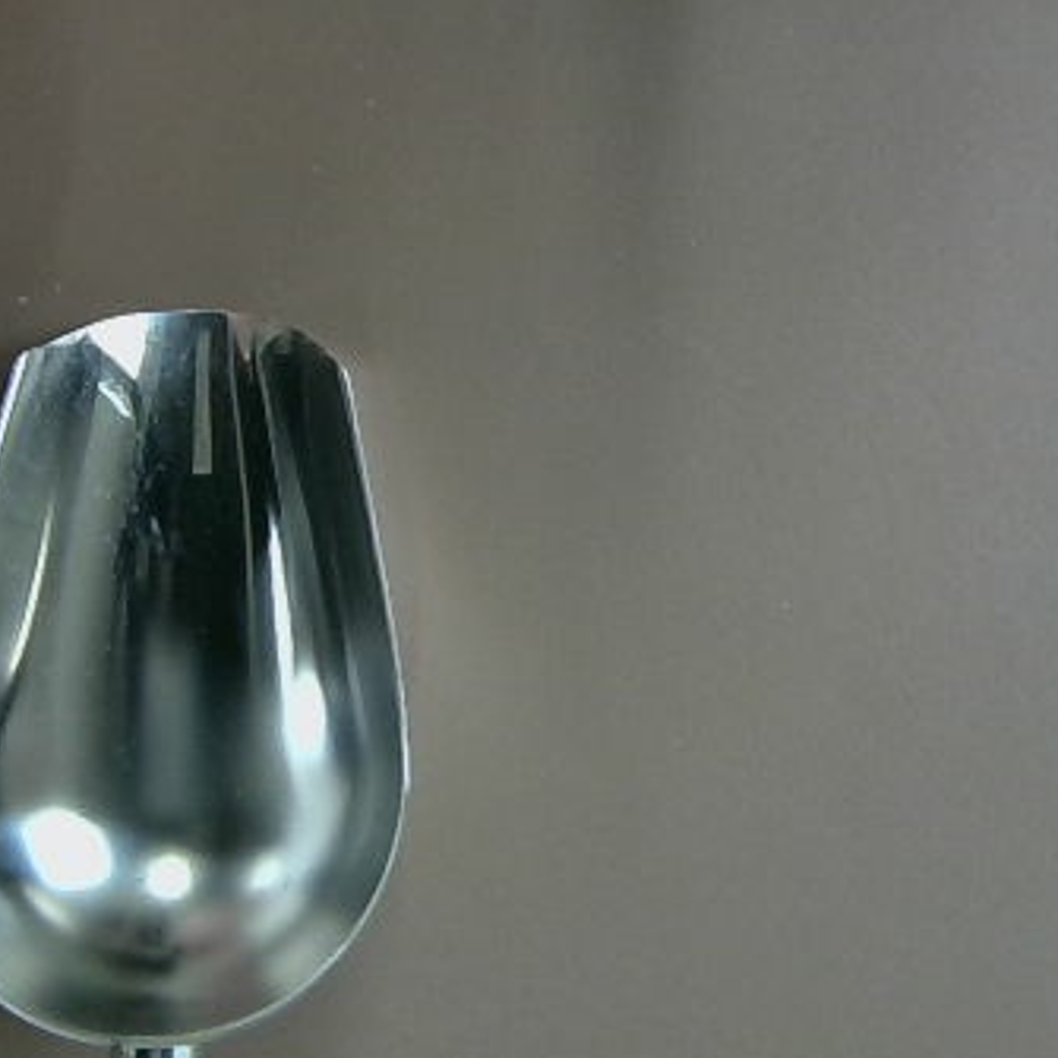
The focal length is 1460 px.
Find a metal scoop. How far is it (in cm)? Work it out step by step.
Pixel: (156, 775)
Edges: (96, 1039), (267, 327)
Apparent size = sqrt((267 - 96)^2 + (1039 - 327)^2) = 732 px
Physical size: about 14.5 cm
Distance = focal length * physical size / apparent size = 1460 * 14.5 / 732 = 28.9 cm
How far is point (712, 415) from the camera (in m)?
0.329
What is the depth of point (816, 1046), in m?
0.330
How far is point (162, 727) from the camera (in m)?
0.300
